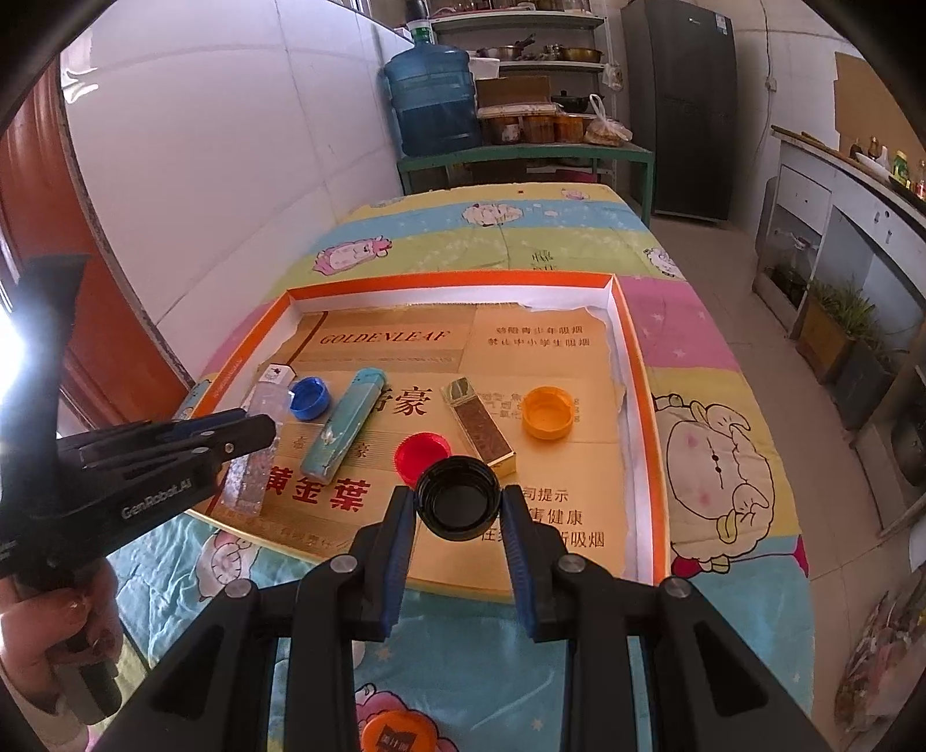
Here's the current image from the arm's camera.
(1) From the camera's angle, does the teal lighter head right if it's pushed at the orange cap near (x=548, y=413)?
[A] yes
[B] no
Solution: A
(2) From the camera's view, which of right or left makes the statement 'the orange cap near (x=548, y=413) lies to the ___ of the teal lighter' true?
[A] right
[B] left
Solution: A
